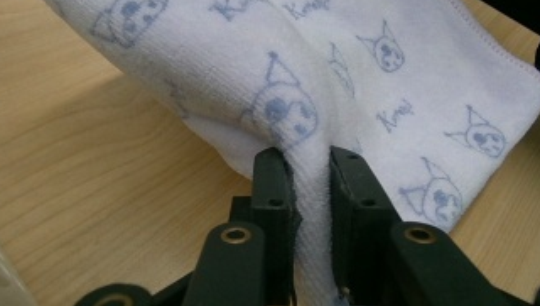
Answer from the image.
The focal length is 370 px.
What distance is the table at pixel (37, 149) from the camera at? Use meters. about 0.182 m
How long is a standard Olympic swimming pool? 50 meters
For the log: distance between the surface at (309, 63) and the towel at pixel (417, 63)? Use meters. about 0.099 m
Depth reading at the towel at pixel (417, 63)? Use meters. about 0.185 m
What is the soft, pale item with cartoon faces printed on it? A towel
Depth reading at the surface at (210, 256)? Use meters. about 0.064 m
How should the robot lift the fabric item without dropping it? Pinch a thick fold firmly between the fingers and lift it slowly.
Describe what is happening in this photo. A black two-fingered gripper is around part of a white towel printed with bluish cartoon characters. The towel is bunched up between the fingers and spreads out over a light wooden surface.
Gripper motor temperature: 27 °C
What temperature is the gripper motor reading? 27 °C
